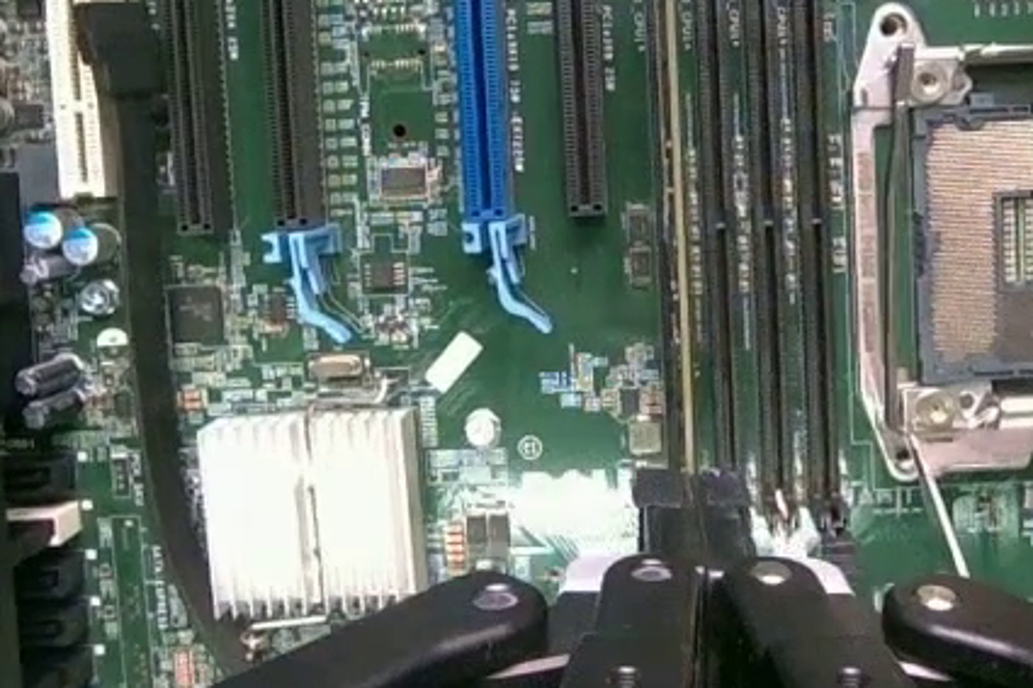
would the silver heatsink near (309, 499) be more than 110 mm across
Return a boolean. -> false
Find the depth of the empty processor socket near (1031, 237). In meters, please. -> 0.206
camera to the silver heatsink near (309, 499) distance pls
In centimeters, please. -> 20.2
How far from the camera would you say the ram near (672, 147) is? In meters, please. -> 0.206
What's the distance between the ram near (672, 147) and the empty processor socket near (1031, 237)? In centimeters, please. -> 8.0
